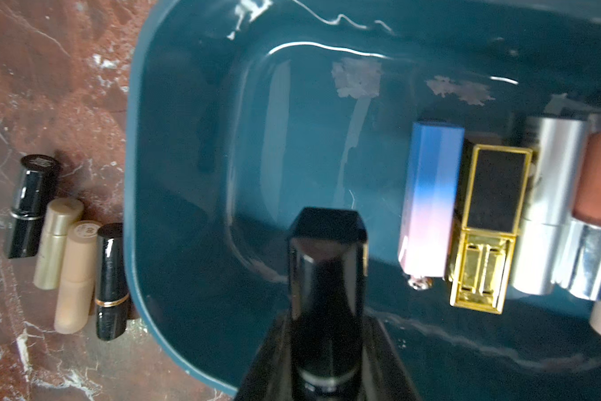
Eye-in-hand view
Q: Annotating this image, I draw a line starting at the blue-and-pink lipstick seen at (428, 203) and ending at the gripper. Does it head right or left?
A: Left
Q: If a cord tied at the lens exactly reached the black lipstick seen at (324, 272), would it be too short for the gold-framed lipstick seen at (488, 221)?
A: Yes
Q: If the gripper must avoid moving toward the blue-and-pink lipstick seen at (428, 203), should it shift right or left in the camera image?
A: Left
Q: Starting at the camera, which would the arm touch after the shorter straight move, the black lipstick seen at (324, 272) or the blue-and-pink lipstick seen at (428, 203)?
A: The black lipstick
Q: If the image were rotated a full 360 degrees, which side would the storage box seen at (166, 83) be on, right or left?
A: Left
Q: Which side of the gold-framed lipstick seen at (488, 221), left or right in the camera view, faces away from the black lipstick seen at (324, 272)?
A: Right
